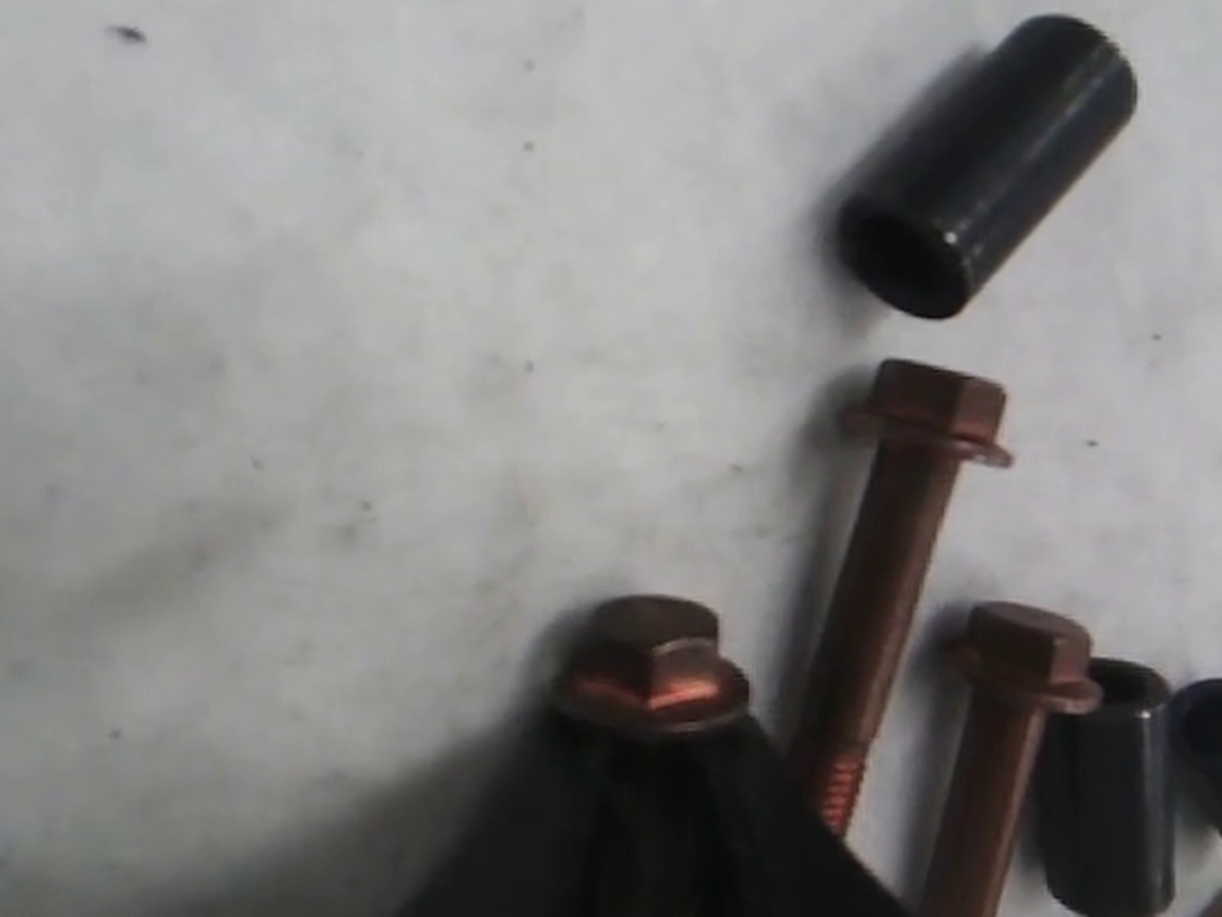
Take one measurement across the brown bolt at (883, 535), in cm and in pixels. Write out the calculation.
Physical size ≈ 4.7 cm
Endpoints: (793, 737), (956, 373)
Apparent size = √((956 − 793)² + (737 − 373)²) = 399 px
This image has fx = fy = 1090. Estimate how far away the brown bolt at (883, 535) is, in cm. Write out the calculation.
Depth = focal length × physical size / apparent size = 1090 × 4.7 / 399 = 12.8 cm
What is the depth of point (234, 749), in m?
0.100
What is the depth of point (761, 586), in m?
0.128
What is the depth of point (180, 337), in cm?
9.2
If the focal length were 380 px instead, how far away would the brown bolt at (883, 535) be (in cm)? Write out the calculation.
Depth = focal length × physical size / apparent size = 380 × 4.7 / 399 = 4.5 cm
